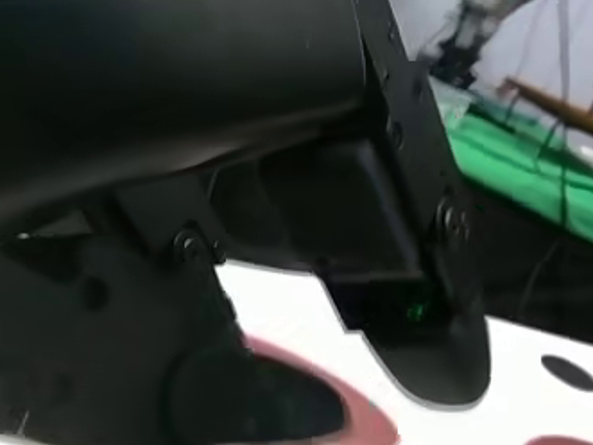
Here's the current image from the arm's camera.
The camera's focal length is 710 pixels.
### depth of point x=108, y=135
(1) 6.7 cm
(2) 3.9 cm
(1)

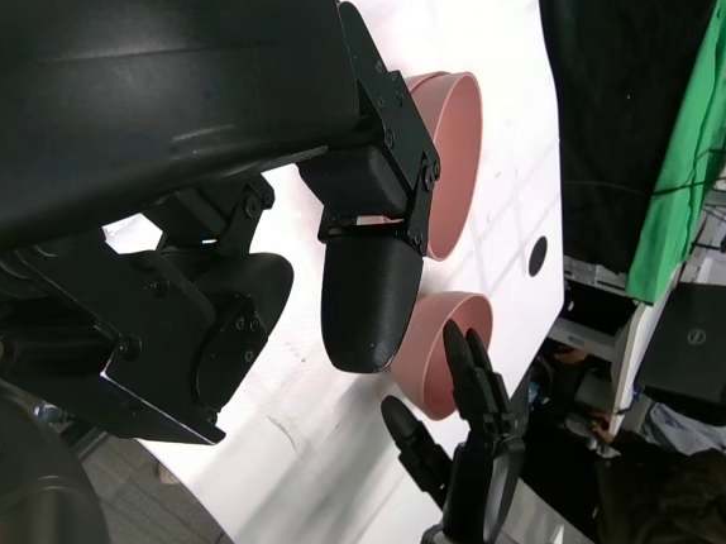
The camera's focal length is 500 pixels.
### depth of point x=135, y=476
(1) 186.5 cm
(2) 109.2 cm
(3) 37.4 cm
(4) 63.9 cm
(2)

